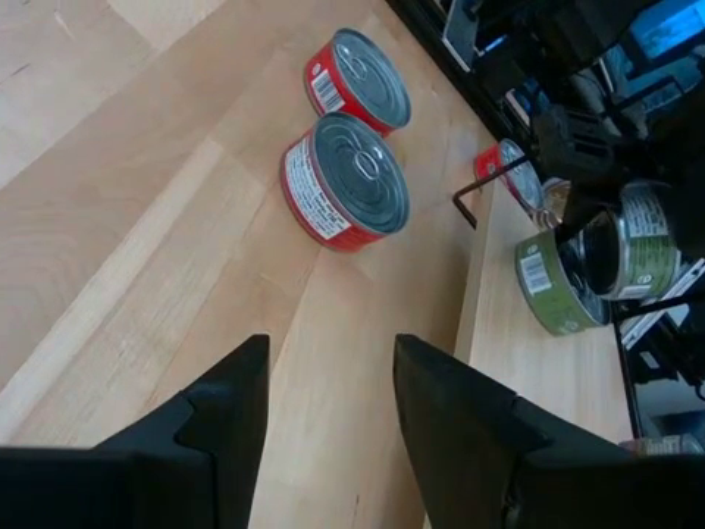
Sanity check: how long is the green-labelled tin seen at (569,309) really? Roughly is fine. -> about 77 millimetres
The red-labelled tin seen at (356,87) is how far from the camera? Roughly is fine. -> about 339 millimetres
